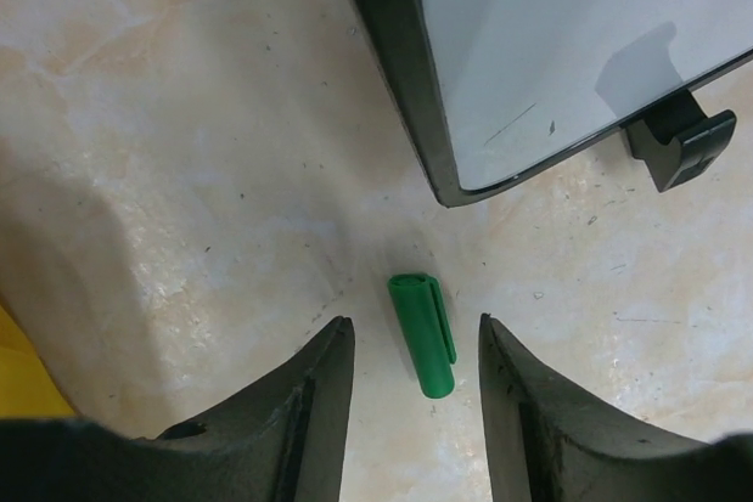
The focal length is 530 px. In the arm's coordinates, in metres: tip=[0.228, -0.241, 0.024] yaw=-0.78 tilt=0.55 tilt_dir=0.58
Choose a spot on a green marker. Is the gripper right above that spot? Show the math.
Green marker: pixel (415, 289)
Where the gripper would land: (412, 321)
Error right in the image ~ 0.001 m
Error up in the image ~ 0.011 m
Image right, in the arm's axes = (cos(yaw), sin(yaw)) = (cos(-0.78), sin(-0.78)) = (0.711, -0.703)
Image up, in the arm's axes = (-sin(yaw), cos(yaw)) = (0.703, 0.711)
Move = error right * image right + error up * image up = 0.001 * (0.711, -0.703) + 0.011 * (0.703, 0.711) = (0.008, 0.007) m
Target = tip + move = (0.228, -0.241) + (0.008, 0.007) = (0.236, -0.234) m
Length of the move = sqrt(0.008**2 + 0.007**2) = 0.011 m
Lined up (within 0.02 m)? 0.011 < 0.02, so yes
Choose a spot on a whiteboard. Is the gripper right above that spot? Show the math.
Whiteboard: pixel (566, 46)
Where the gripper would land: (412, 321)
Error right in the image ~ 0.013 m
Error up in the image ~ 0.072 m
Image right, in the arm's axes = (cos(yaw), sin(yaw)) = (cos(-0.78), sin(-0.78)) = (0.711, -0.703)
Image up, in the arm's axes = (-sin(yaw), cos(yaw)) = (0.703, 0.711)
Move = error right * image right + error up * image up = 0.013 * (0.711, -0.703) + 0.072 * (0.703, 0.711) = (0.060, 0.042) m
Target = tip + move = (0.228, -0.241) + (0.060, 0.042) = (0.288, -0.199) m
Length of the move = sqrt(0.060**2 + 0.042**2) = 0.073 m
Lined up (within 0.02 m)? 0.073 >= 0.02, so no
